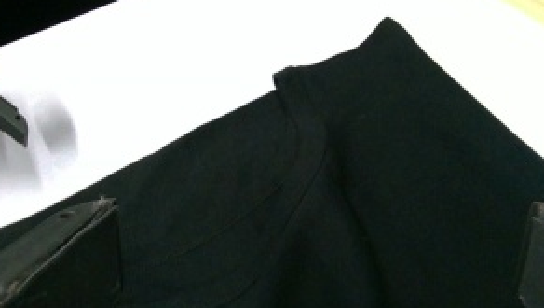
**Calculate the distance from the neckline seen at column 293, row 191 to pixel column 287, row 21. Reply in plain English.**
Just about 169 millimetres.

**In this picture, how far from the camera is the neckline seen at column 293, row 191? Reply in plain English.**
238 millimetres or so.

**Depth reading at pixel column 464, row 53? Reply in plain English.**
About 293 millimetres from the camera.

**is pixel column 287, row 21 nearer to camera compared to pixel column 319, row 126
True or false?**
false

